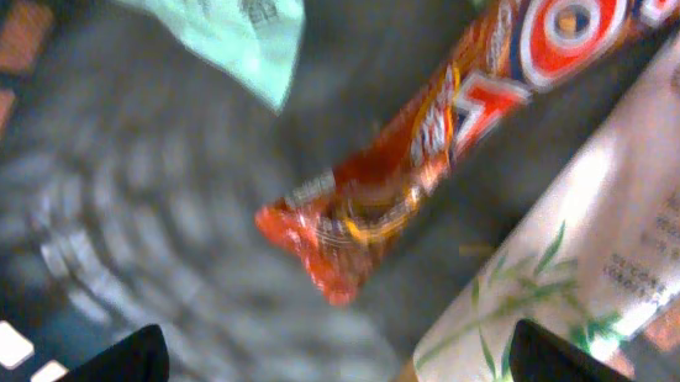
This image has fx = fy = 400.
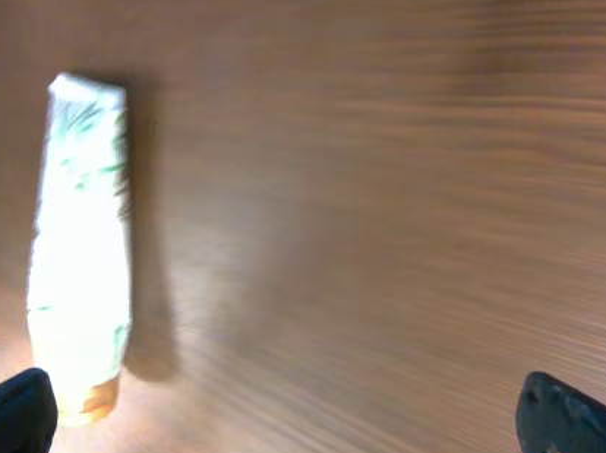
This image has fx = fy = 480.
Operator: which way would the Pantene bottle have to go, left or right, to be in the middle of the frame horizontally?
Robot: right
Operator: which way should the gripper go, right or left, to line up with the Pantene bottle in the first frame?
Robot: right
